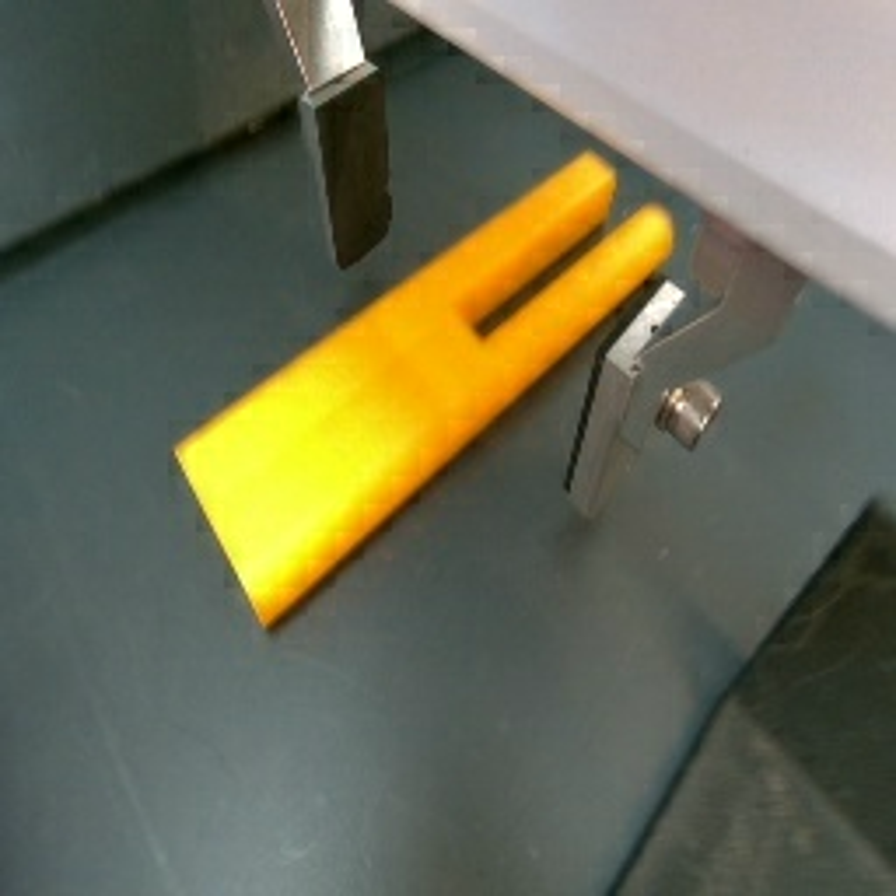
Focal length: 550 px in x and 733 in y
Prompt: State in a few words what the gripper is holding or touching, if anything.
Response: Nothing; the jaws are open.

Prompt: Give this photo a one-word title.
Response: Poised

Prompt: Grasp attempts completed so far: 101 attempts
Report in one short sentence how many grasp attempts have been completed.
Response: So far, 101 grasp attempts have been completed.

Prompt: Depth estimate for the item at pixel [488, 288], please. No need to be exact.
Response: 16 centimetres

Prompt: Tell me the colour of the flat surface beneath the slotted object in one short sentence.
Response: The surface is dark grey.

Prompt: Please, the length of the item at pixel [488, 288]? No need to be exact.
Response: 15 centimetres

